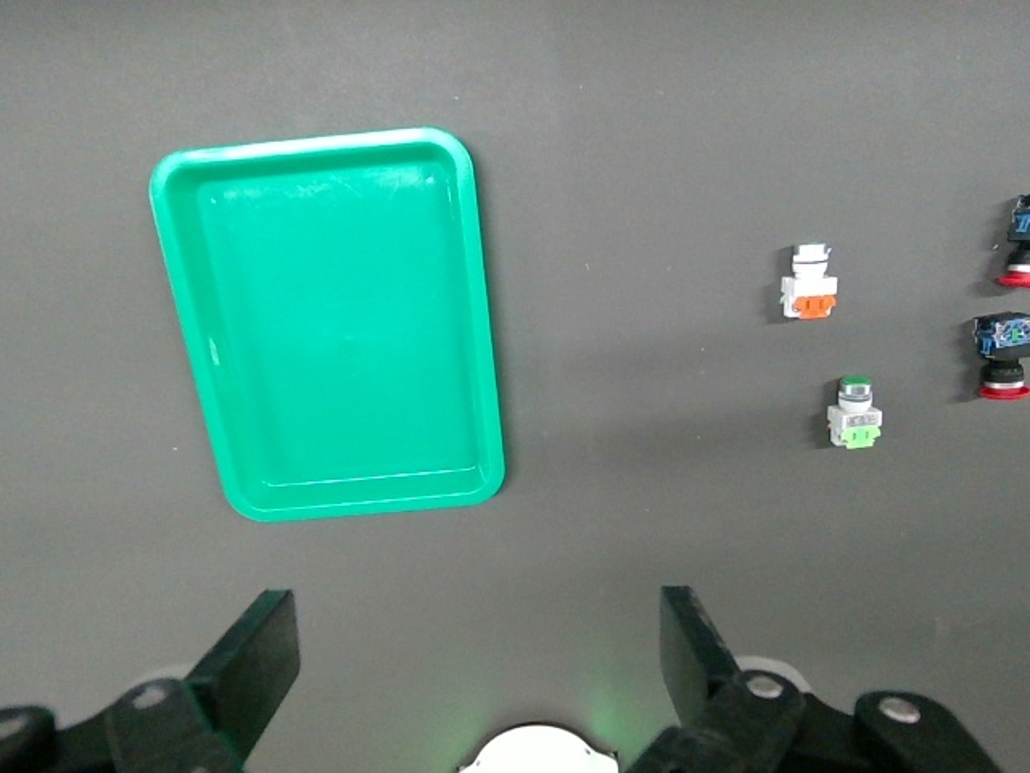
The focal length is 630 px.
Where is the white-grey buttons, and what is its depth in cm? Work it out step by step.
Pixel: (810, 284)
Endpoints: (809, 243), (809, 319)
Size in the image = 319 - 243 = 76 px
Real size ≈ 6.4 cm
Depth = focal length * real size / size in the image = 630 * 6.4 / 76 = 53.1 cm
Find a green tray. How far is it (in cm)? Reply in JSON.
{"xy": [330, 324], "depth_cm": 56.2}
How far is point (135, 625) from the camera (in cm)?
65.8
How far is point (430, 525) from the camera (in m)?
0.626
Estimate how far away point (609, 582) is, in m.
0.649
